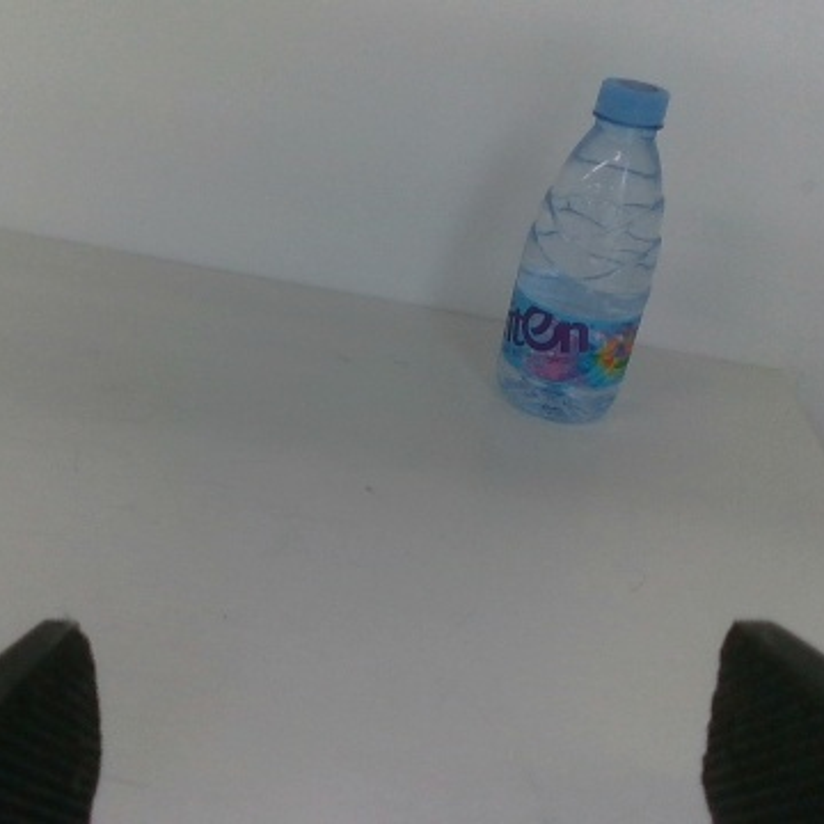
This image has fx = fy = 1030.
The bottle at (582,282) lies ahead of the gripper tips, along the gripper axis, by 39.4 cm.
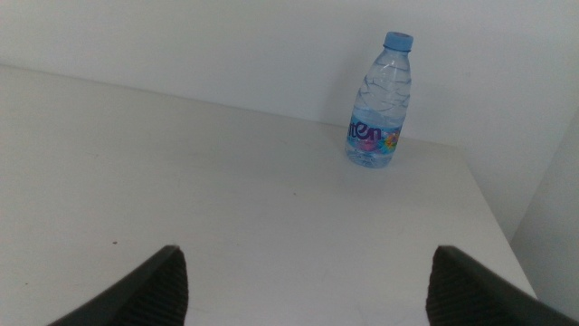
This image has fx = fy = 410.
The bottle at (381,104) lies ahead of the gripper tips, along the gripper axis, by 39.3 cm.
